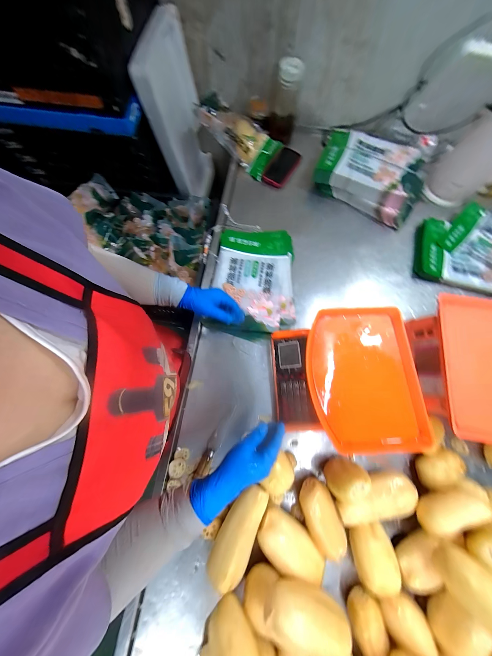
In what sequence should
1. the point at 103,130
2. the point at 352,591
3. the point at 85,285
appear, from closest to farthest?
1. the point at 85,285
2. the point at 352,591
3. the point at 103,130

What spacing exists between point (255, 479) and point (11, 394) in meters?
0.338

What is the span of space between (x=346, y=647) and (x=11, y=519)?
1.620 ft

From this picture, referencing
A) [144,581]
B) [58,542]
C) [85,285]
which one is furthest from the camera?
[144,581]

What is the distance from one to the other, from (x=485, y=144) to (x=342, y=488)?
0.983m

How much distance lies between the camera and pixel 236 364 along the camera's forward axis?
55.9cm

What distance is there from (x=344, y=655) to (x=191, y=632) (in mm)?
291

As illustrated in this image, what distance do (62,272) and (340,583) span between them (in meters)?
0.723

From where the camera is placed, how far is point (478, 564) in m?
0.359

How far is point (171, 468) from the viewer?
462 mm

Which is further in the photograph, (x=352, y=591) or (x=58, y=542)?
(x=352, y=591)

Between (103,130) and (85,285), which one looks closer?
(85,285)

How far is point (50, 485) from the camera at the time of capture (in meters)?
0.157

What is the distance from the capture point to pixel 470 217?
67.3 centimetres

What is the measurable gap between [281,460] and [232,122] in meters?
1.033

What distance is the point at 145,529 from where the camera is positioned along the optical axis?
0.291m

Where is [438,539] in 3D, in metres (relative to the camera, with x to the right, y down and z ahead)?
(0.363, 0.399, 0.391)

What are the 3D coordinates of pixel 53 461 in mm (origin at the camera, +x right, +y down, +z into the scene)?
(-150, 104, 162)

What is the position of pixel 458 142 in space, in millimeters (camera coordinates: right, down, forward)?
(661, -578, 647)

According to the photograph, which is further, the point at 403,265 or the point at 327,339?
the point at 403,265

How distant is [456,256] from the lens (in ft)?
2.095

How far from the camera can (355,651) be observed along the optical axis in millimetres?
413

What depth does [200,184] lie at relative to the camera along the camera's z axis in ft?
3.375
